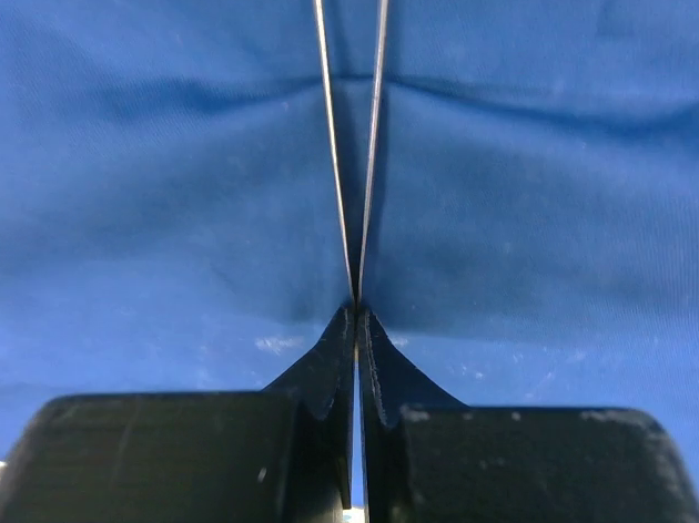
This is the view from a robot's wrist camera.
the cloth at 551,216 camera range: 110 mm
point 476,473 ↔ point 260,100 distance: 93 mm
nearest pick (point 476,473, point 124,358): point 476,473
